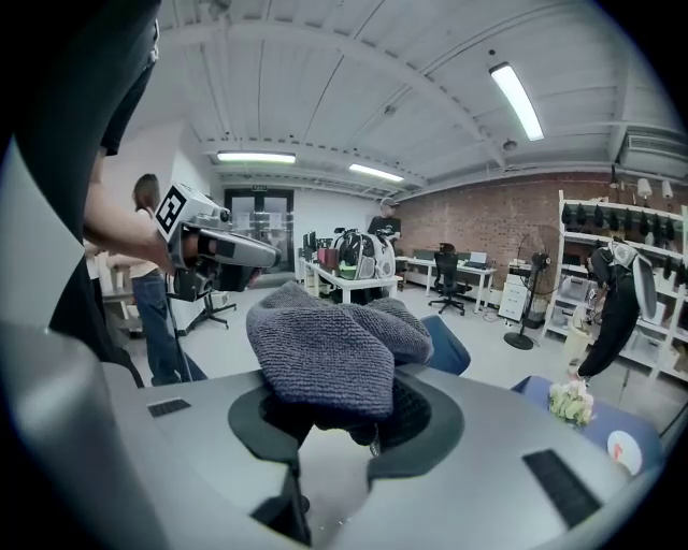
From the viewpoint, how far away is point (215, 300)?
8.169ft

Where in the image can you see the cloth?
[333, 349]

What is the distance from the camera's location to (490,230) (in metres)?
2.617

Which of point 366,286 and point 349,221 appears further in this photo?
point 349,221

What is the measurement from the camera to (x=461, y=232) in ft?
10.584

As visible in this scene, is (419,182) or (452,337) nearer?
(452,337)

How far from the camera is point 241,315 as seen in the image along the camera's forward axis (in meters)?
2.425

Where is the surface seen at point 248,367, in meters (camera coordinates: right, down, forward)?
(-0.958, 0.878, 1.339)

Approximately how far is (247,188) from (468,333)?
19.107ft

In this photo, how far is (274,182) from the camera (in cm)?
371.0

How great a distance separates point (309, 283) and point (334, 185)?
9.537 feet

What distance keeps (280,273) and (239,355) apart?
330.3cm

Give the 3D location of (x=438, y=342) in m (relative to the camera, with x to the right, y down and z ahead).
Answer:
(0.330, 0.232, 0.525)

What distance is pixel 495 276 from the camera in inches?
102.61

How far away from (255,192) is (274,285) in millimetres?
2670

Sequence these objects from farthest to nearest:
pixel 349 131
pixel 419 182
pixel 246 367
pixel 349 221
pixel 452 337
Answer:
pixel 349 221 > pixel 419 182 > pixel 349 131 > pixel 246 367 > pixel 452 337

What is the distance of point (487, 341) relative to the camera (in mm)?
1639

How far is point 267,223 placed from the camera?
419.5cm
